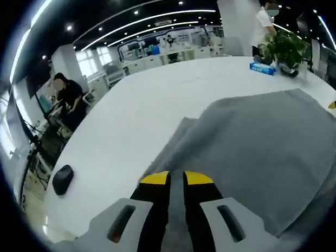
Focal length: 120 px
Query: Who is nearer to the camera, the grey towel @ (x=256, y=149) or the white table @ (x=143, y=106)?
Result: grey towel
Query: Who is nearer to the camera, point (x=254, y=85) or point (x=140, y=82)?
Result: point (x=254, y=85)
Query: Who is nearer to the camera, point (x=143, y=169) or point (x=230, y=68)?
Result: point (x=143, y=169)
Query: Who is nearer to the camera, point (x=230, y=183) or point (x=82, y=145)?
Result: point (x=230, y=183)
